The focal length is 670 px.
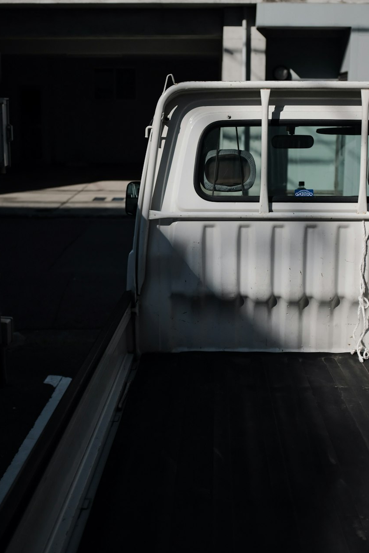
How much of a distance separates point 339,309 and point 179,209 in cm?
114

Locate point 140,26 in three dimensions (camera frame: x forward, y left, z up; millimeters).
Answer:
(12757, 848, 4838)

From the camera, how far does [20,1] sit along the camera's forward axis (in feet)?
40.8

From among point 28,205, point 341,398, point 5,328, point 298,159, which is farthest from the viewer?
point 28,205

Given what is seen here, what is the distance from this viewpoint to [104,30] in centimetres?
1287

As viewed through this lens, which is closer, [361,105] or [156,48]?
[361,105]

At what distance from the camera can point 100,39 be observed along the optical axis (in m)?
13.7

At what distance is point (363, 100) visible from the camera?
3835mm

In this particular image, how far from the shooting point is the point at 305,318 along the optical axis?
13.3ft

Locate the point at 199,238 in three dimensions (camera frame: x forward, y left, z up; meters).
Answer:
(3.97, -0.09, 0.23)

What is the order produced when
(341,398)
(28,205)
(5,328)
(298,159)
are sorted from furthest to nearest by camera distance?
1. (28,205)
2. (298,159)
3. (5,328)
4. (341,398)

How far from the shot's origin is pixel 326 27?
1148cm

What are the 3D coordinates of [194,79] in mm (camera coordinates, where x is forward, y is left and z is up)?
(22797, -337, 6807)

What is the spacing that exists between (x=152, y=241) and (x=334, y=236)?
1073mm

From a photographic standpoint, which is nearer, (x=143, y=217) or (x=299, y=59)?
(x=143, y=217)

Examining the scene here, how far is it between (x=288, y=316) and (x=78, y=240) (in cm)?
765

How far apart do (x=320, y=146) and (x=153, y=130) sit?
8508mm

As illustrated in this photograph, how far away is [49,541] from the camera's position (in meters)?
2.24

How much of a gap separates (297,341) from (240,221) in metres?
0.82

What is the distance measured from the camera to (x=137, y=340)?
4054 mm

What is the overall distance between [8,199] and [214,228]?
41.5 feet

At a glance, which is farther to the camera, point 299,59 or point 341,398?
point 299,59

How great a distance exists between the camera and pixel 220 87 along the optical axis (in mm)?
3852
